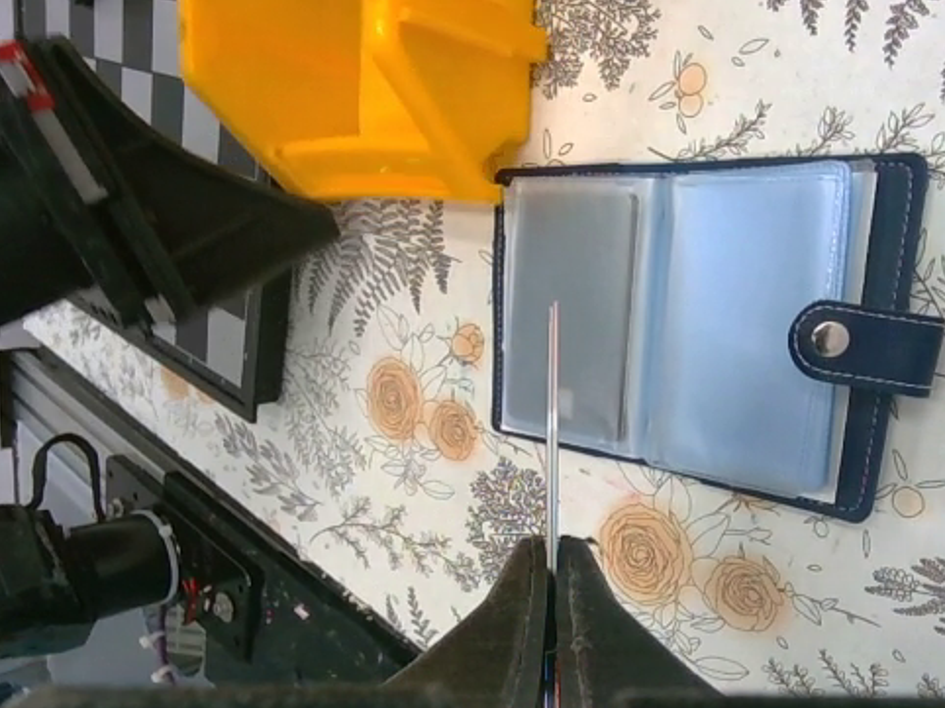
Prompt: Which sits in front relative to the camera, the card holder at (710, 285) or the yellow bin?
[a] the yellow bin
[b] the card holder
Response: [b]

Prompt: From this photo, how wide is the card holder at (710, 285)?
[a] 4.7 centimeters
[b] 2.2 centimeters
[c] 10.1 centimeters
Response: [c]

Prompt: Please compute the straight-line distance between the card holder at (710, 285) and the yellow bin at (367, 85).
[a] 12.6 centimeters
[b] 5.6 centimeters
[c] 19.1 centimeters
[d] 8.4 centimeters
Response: [c]

